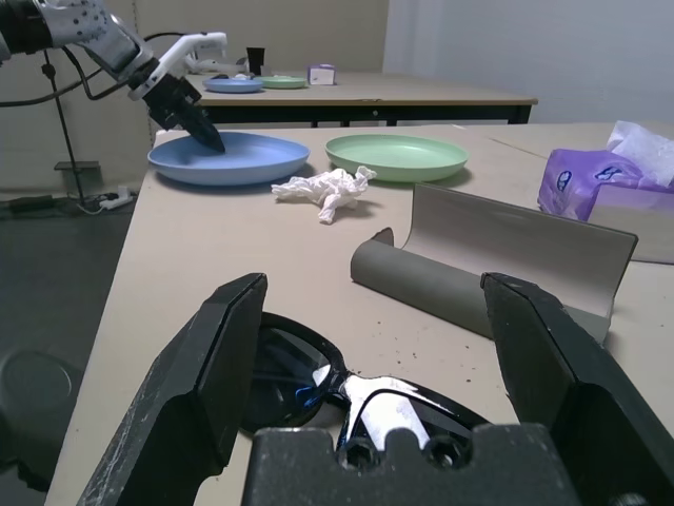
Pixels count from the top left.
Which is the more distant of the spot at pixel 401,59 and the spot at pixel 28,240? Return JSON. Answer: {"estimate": "spot at pixel 401,59"}
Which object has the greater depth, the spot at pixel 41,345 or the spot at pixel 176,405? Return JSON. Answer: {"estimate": "spot at pixel 41,345"}
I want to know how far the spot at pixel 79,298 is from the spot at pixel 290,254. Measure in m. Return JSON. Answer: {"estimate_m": 1.55}
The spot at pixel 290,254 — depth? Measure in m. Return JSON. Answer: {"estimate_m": 0.32}
